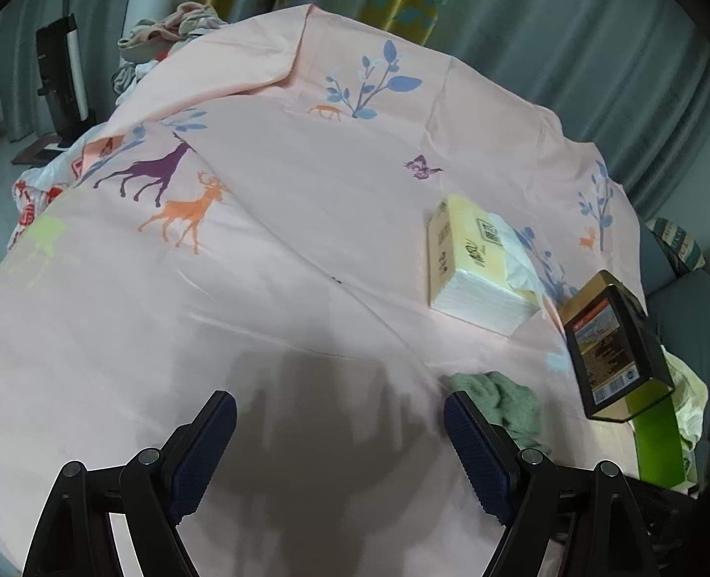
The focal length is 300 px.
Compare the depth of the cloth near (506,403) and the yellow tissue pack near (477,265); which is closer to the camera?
the cloth
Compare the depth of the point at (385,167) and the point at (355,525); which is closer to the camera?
the point at (355,525)
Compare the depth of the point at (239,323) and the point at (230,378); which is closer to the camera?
the point at (230,378)
